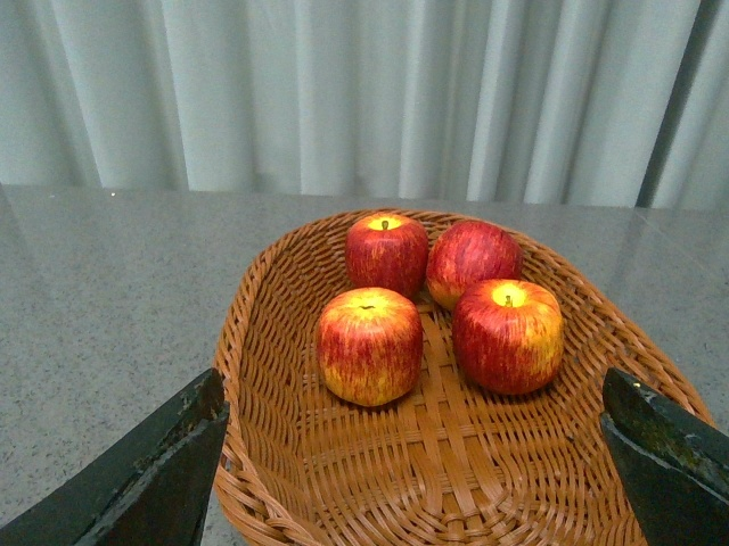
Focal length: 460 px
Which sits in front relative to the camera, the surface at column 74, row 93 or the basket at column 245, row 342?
basket at column 245, row 342
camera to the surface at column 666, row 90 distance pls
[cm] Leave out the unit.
57.3
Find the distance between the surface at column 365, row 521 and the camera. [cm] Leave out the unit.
21.9
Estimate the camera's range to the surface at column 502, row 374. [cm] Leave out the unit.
26.8
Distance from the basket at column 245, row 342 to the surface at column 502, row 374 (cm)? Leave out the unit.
15.1
